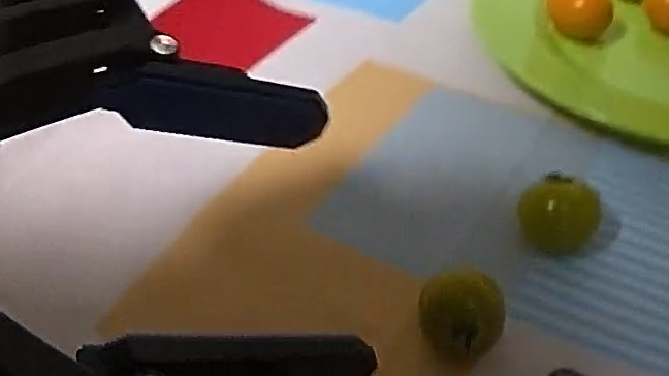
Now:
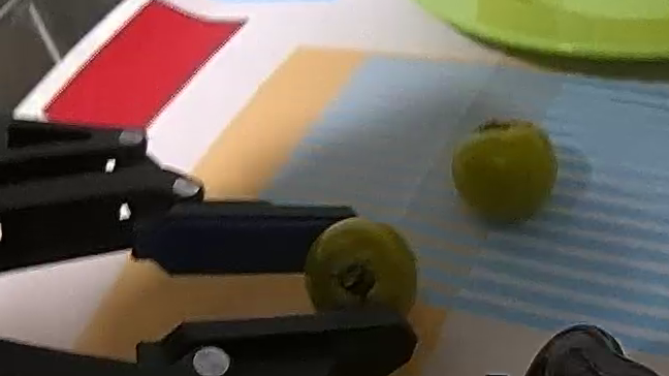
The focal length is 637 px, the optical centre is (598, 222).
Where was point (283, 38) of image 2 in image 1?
[351, 47]
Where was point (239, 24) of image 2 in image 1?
[306, 21]
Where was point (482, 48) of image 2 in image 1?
[535, 102]
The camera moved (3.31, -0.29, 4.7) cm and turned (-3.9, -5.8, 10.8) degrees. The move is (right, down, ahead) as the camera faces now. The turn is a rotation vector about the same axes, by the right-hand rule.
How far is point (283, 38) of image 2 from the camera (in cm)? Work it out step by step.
Match in image 1: (351, 47)
Lens distortion: too large to triangulate
Estimated depth ≈ 25.8 cm
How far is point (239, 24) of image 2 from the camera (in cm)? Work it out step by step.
Match in image 1: (306, 21)
Lens distortion: too large to triangulate
Estimated depth ≈ 27.2 cm
